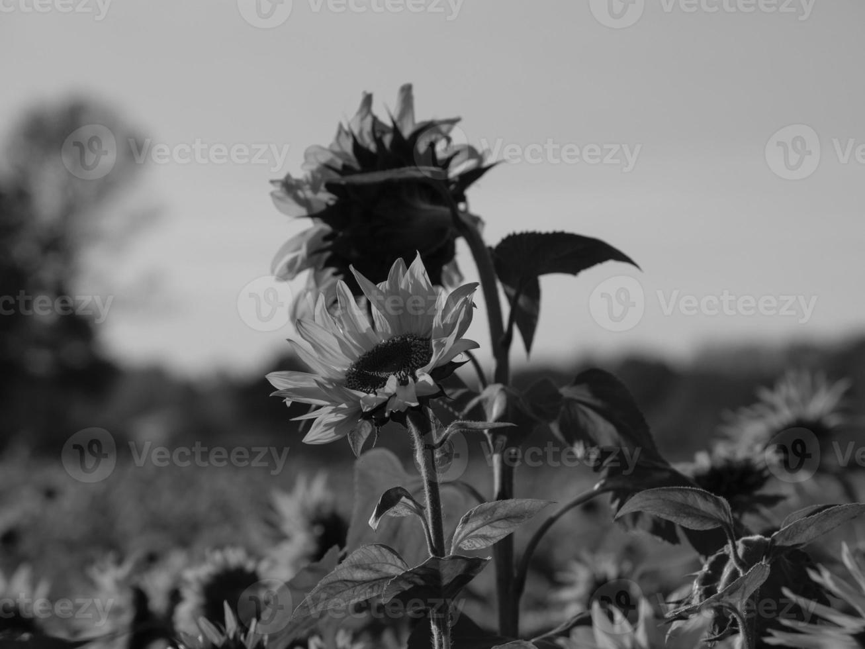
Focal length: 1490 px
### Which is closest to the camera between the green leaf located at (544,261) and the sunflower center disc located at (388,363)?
the sunflower center disc

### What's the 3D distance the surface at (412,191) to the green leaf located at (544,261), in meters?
0.13 m

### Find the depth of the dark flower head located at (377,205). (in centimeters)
121 cm

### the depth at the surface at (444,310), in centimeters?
96 cm

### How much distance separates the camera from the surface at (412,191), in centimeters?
124 cm

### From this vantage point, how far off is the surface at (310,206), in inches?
49 in

